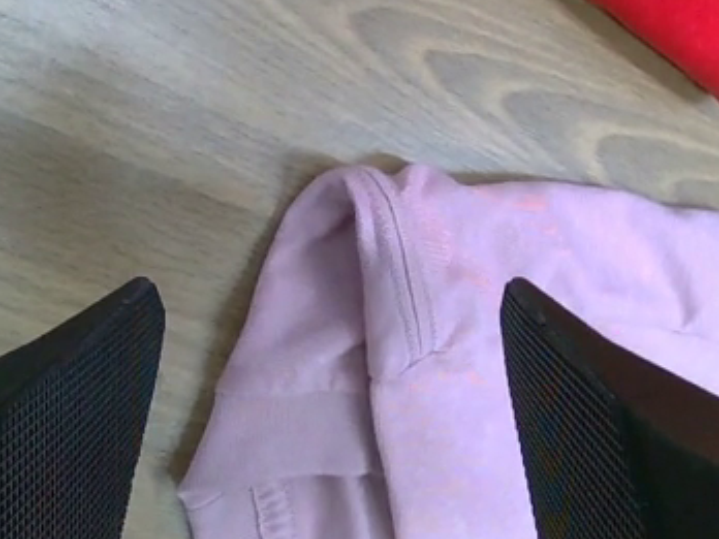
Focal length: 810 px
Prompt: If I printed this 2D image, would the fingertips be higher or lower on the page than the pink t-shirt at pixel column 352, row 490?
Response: The fingertips are higher in the 2D image.

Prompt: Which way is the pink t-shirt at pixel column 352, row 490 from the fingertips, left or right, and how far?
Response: Estimate: 0.4 centimetres right.

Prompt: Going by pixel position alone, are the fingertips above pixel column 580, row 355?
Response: Yes.

